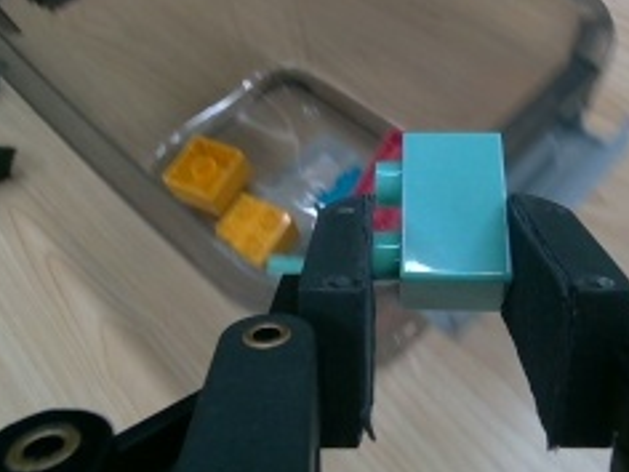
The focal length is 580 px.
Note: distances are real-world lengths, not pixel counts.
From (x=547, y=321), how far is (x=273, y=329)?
0.119ft

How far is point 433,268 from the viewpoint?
91 mm

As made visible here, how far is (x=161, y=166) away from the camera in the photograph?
0.36 m

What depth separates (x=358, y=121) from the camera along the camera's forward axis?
34.7 cm

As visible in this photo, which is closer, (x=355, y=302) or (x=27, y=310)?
(x=355, y=302)

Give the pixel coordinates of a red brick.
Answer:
[387,220]

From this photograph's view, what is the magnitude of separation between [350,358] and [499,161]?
0.05m

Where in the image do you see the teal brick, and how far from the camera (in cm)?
(449, 214), 9.6 cm

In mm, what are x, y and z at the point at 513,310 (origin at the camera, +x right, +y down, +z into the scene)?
(32, 12, 89)

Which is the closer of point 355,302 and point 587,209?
point 355,302

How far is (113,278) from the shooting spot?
326mm

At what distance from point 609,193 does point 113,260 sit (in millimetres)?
269

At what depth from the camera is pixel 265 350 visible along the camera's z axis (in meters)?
0.07

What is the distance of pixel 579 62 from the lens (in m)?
0.18

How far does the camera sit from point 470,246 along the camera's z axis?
0.303 feet

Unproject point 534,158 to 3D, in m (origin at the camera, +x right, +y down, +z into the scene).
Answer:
(0.065, -0.023, 0.163)

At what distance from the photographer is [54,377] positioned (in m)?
0.30

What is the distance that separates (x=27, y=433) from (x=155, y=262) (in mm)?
269

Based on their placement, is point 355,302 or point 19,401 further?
point 19,401
